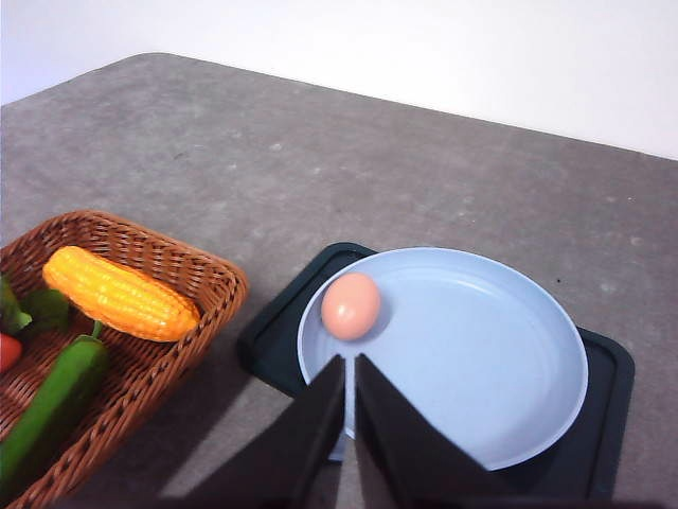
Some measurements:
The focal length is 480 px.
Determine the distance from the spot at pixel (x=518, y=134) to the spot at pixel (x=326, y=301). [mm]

426

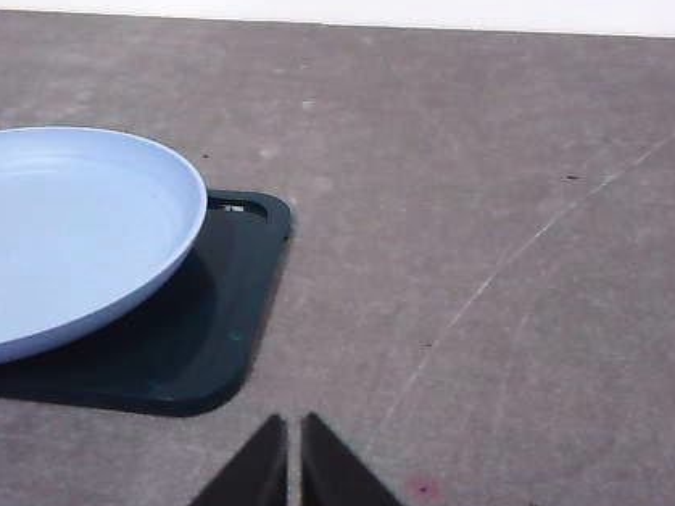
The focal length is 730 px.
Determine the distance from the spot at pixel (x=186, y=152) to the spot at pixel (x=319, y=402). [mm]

235

